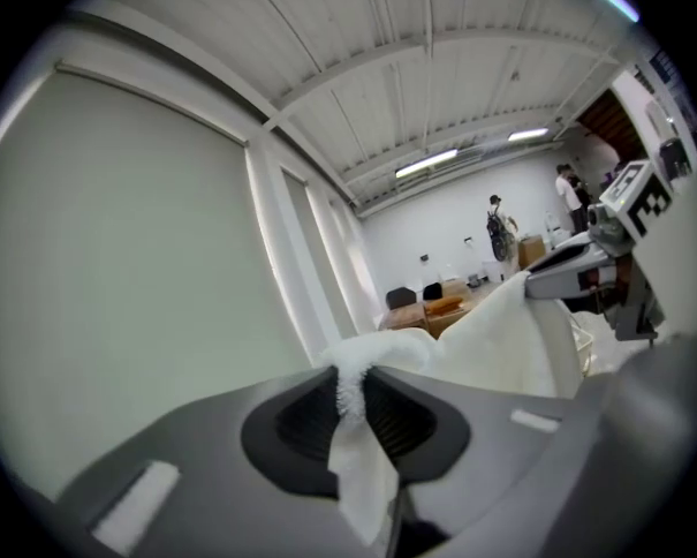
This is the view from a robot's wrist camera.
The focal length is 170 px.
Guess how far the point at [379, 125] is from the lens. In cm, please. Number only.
184.6
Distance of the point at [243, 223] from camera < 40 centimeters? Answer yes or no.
no
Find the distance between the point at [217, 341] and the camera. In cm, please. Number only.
57.6
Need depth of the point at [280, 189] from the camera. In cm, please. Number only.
117.9
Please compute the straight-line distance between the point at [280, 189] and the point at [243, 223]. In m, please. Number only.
0.428
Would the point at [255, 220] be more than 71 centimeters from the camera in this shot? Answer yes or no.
yes
